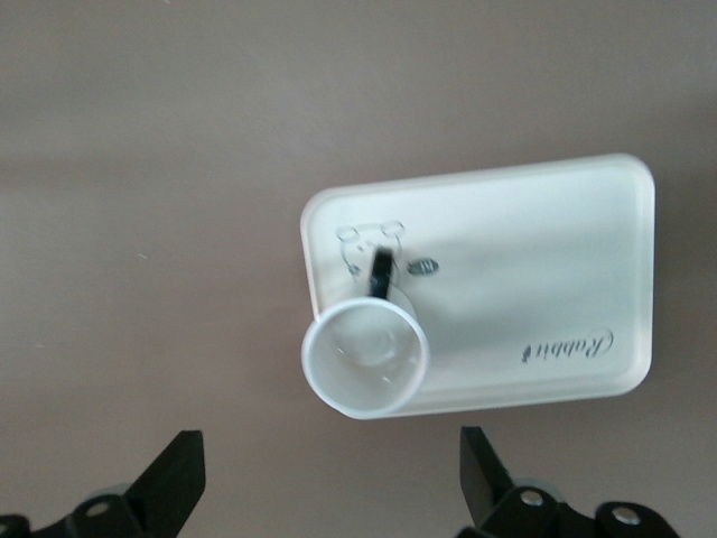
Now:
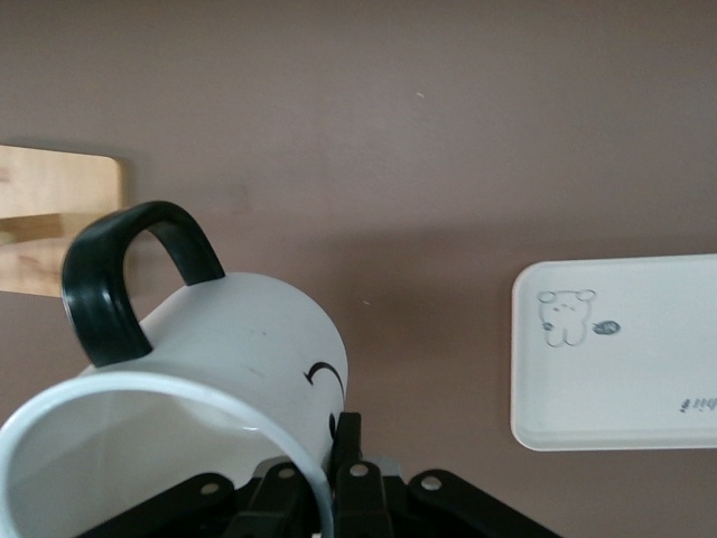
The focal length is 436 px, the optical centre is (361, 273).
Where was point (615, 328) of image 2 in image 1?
[433, 267]
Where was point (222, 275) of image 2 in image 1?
moved
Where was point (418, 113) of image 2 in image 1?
[165, 22]
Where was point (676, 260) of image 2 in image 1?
[490, 179]
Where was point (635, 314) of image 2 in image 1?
[453, 248]
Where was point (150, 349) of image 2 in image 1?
out of view
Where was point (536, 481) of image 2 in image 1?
[369, 455]
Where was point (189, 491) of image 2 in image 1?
on the gripper
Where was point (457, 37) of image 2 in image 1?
out of view
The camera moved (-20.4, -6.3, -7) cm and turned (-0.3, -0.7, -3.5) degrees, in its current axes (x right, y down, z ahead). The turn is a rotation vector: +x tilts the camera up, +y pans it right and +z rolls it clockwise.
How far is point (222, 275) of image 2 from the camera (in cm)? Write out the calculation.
Same point in image 1: it moved, so can't triangulate
Depth by eye: about 18.3 cm
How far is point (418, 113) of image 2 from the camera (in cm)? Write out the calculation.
Same point in image 1: (165, 22)
Lens distortion: small
Without the rotation = (165, 22) rotated by (0.3, 0.7, 3.5) degrees = (186, 9)
Parallax in x = 186 - 418 = -232 px
Pixels from centre = 186 - 361 = -175 px
Depth = (focal length * move right - pixels from centre * move ahead) / parallax = (436 * (-20.4) - (-175) * (-7)) / (-232) = (-8894.4 - 1225) / (-232) = -10119.4 / (-232) = 43.6 cm
